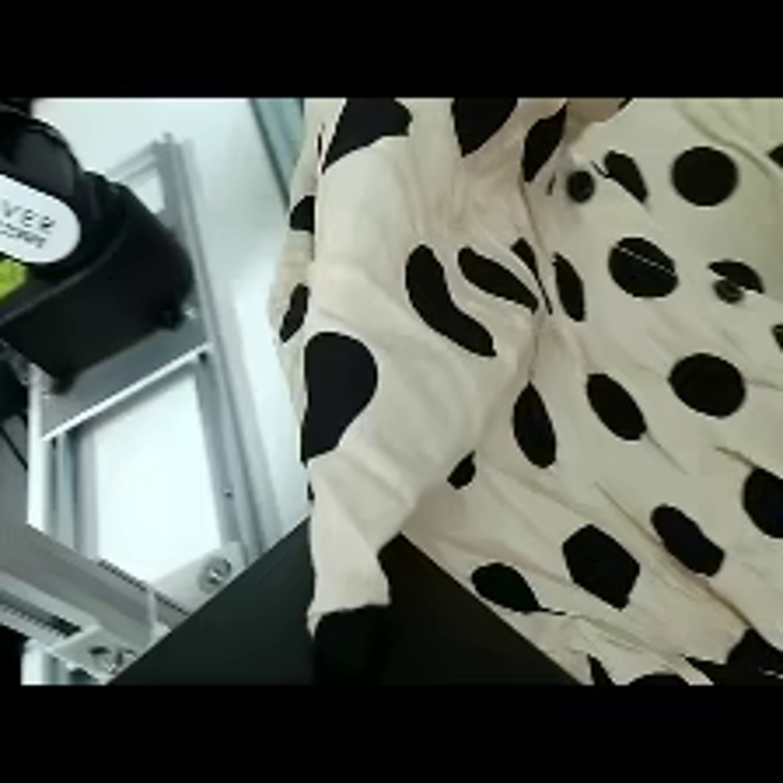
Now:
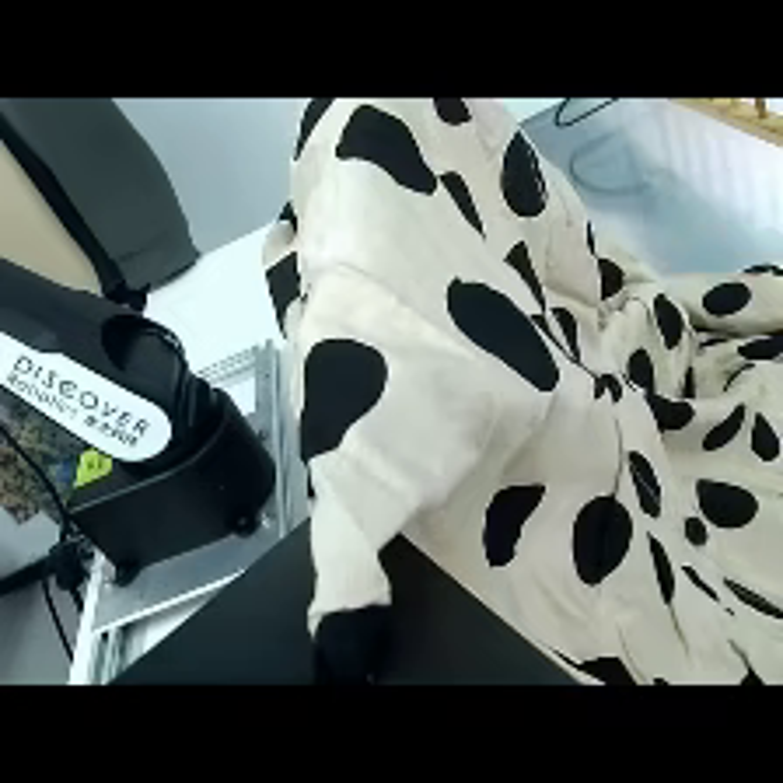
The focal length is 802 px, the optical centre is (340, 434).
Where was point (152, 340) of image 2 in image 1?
[38, 137]
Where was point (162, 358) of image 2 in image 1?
[52, 153]
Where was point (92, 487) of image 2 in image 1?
[12, 298]
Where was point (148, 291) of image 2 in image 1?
[32, 98]
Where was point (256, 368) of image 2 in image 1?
[159, 167]
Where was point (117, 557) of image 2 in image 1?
[50, 367]
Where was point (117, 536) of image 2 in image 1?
[45, 346]
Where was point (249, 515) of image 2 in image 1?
[173, 308]
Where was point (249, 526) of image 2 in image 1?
[175, 319]
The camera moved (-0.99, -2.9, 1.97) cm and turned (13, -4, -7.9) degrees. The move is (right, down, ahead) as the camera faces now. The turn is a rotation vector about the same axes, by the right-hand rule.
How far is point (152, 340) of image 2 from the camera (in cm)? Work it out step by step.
Same point in image 1: (38, 137)
Lens distortion: small
With the camera's turn undone = (38, 137) rotated by (-13, 4, 7.9) degrees = (144, 303)
Disparity in y = 303 − 340 = -37 px
Pixels from centre = 303 − 434 = -131 px
Depth = (focal length × move down − pixels from centre × move ahead) ÷ disparity = (802 × (-2.9) − (-131) × 1.97) ÷ (-37) = (-2325.8 − (-258.07)) ÷ (-37) = -2067.73 ÷ (-37) = 55.9 cm
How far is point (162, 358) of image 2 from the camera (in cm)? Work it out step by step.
Same point in image 1: (52, 153)
Lens distortion: small
With the camera's turn undone = (52, 153) rotated by (-13, 4, 7.9) degrees = (153, 319)
Disparity in y = 319 − 358 = -39 px
Pixels from centre = 319 − 434 = -115 px
Depth = (focal length × move down − pixels from centre × move ahead) ÷ disparity = (802 × (-2.9) − (-115) × 1.97) ÷ (-39) = (-2325.8 − (-226.55)) ÷ (-39) = -2099.25 ÷ (-39) = 53.8 cm
